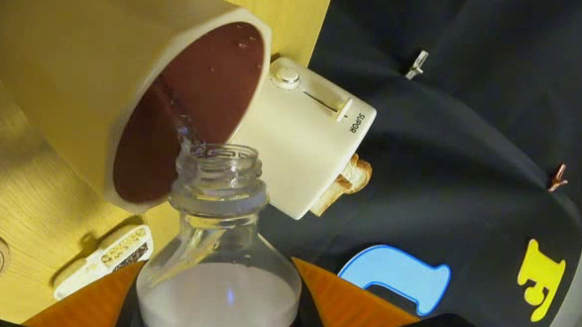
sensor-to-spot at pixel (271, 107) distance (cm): 38
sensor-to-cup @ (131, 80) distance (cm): 6
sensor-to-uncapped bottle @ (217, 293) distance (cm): 10
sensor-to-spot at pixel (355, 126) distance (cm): 38
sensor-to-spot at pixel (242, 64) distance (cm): 12
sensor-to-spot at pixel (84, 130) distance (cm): 6
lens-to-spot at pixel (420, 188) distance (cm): 85
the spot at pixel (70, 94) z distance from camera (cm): 6
